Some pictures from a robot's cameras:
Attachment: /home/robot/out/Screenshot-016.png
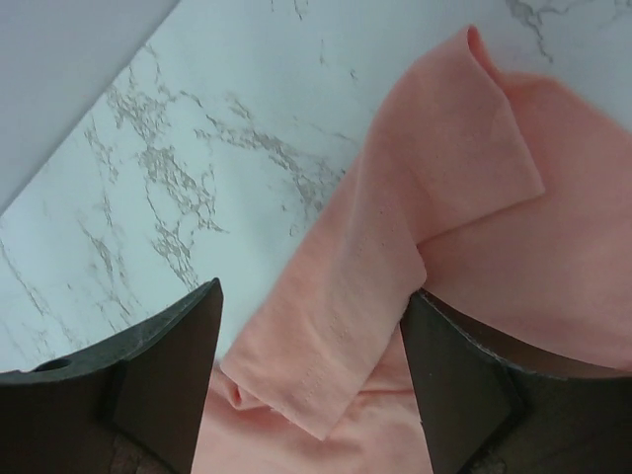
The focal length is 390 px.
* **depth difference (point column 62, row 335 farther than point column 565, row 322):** 21.9 centimetres.
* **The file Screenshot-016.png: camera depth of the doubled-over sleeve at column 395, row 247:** 14.4 centimetres.
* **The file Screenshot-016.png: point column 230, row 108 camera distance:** 18.4 centimetres.
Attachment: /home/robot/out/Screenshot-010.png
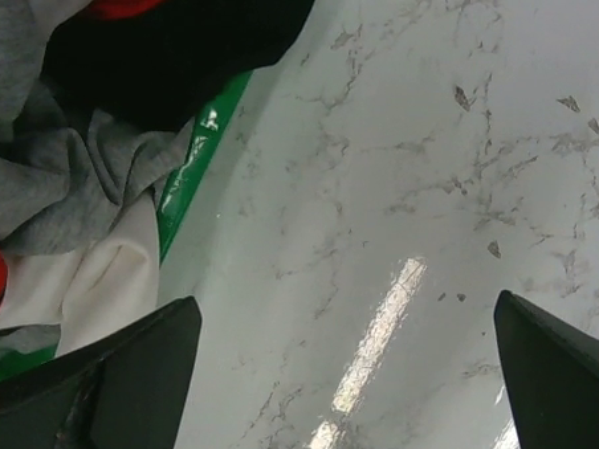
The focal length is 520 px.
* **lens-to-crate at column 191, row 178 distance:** 21.5 centimetres.
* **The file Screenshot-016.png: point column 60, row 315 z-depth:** 33.7 centimetres.
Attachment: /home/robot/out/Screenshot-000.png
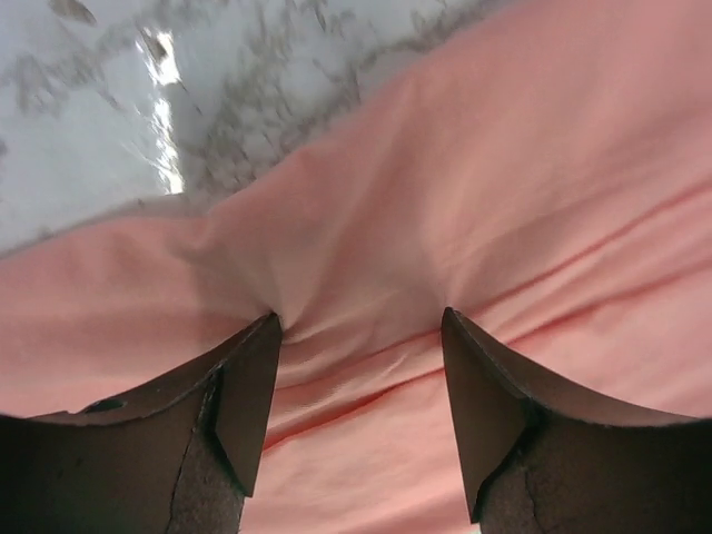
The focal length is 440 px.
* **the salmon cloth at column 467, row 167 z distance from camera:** 13.3 centimetres.
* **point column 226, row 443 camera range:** 9.2 centimetres.
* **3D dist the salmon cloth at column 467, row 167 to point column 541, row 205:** 3.2 centimetres.
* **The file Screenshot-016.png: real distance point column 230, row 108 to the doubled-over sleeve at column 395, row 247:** 10.4 centimetres.
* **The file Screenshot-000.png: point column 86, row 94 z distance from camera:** 10.6 centimetres.
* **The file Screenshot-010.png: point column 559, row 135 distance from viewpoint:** 28.1 centimetres.
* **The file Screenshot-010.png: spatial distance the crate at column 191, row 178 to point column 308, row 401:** 15.4 centimetres.
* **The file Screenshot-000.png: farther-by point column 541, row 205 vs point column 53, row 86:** 4.1 centimetres.
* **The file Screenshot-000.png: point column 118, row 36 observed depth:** 10.1 centimetres.
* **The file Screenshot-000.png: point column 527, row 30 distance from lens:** 11.6 centimetres.
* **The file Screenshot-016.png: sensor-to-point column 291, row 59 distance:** 16.1 centimetres.
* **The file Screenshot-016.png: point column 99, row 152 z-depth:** 25.0 centimetres.
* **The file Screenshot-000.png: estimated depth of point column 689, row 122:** 13.9 centimetres.
